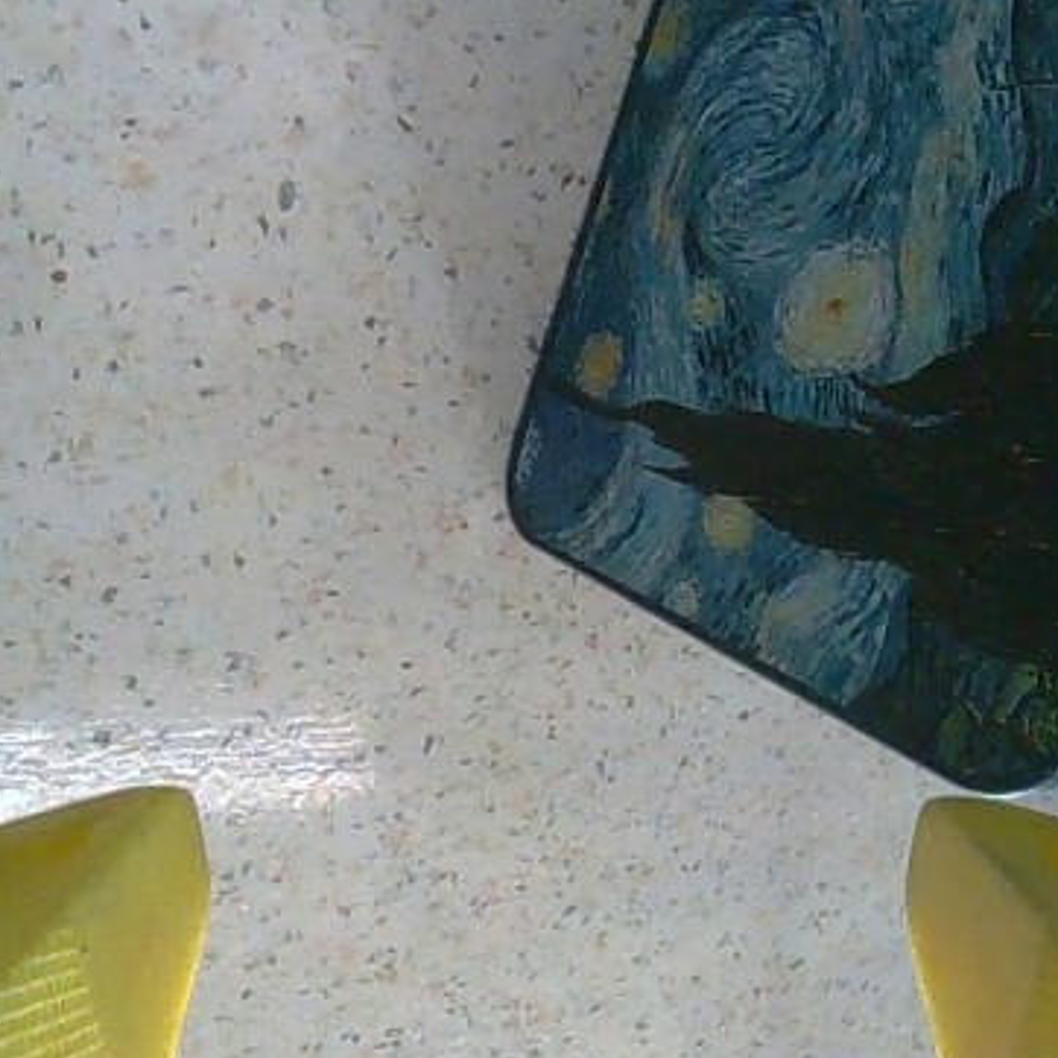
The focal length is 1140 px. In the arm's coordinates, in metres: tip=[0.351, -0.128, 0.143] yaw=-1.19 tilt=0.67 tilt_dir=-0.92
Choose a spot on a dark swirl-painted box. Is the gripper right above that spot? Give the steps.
Dark swirl-painted box: pixel (1001, 7)
Going straight down, the gripper lands at: (91, 451)
Offset right in the picture ≈ 0.122 m
Offset up in the picture ≈ 0.071 m
Picture right, in the arm's axes = (cos(yaw), sin(yaw)) = (cos(-1.19), sin(-1.19)) = (0.372, -0.928)
Picture up, in the arm's axes = (-sin(yaw), cos(yaw)) = (0.928, 0.372)
Move = offset right · picture right + offset up · picture up = 0.122 · (0.372, -0.928) + 0.071 · (0.928, 0.372) = (0.111, -0.087) m
Goal = tip + move = (0.351, -0.128) + (0.111, -0.087) = (0.462, -0.215) m
Length of the move = √(0.111² + (-0.087)²) = 0.141 m
Lined up (within 0.02 m)? 0.141 ≥ 0.02, so no
